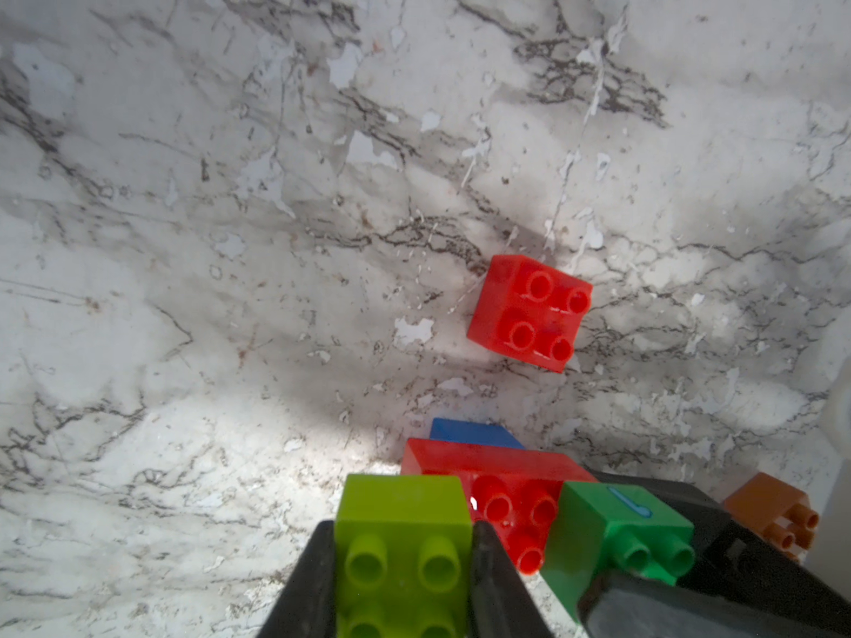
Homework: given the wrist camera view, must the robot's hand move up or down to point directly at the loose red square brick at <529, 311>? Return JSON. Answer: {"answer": "up"}
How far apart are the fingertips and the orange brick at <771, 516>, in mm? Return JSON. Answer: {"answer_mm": 205}
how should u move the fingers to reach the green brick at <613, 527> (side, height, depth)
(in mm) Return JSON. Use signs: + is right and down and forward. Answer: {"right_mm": 58, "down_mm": 0, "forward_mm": 2}
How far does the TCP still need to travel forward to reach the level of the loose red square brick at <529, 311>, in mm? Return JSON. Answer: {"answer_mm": 51}
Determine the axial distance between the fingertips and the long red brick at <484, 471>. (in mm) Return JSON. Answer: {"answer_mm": 17}
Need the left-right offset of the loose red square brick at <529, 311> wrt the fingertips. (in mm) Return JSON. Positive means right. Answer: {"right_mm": 46}
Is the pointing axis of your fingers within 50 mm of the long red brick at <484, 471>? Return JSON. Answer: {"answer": true}
